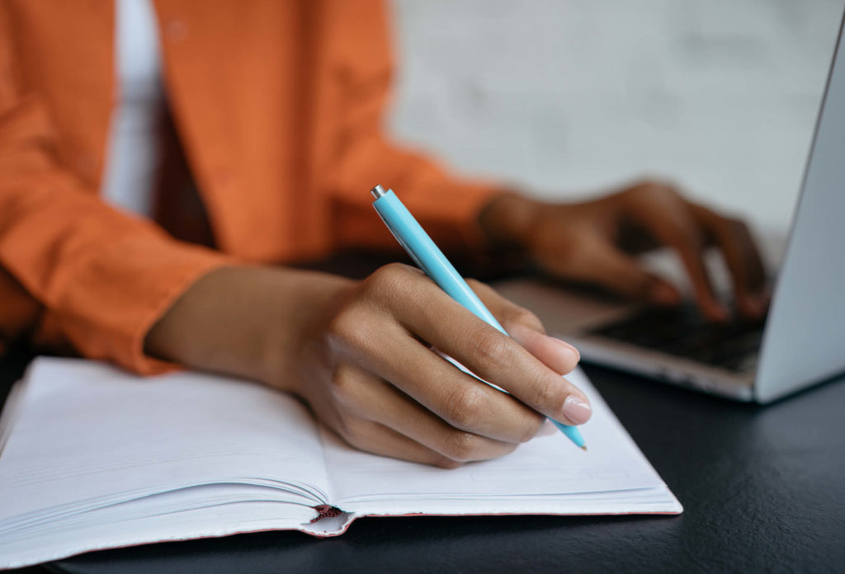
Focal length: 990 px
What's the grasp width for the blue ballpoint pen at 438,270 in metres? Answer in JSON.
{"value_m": 0.009}
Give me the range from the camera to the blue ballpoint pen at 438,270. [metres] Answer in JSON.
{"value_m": 0.395}
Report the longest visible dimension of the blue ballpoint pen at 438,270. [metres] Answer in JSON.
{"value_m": 0.133}
